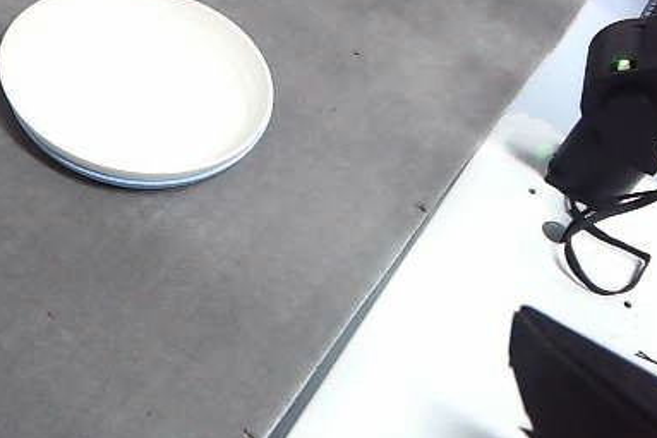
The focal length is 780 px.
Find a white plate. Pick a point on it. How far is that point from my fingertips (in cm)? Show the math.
Where the fingertips would meet: at (232, 332), depth ≈ 12.3 cm
White plate: at (134, 83), depth ≈ 60.1 cm
Forward = object depth − fingertip depth = 60.1 − 12.3 = 47.8 cm
Right of the fingertips ≈ -7.1 cm
Down from the fingertips ≈ -7.7 cm
Total distance = √(forward² + right² + down²) = √(47.8² + (-7.1)² + (-7.7)²) = 48.9 cm
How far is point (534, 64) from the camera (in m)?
0.708
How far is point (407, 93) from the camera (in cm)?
65.7
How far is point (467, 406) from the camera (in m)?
0.487
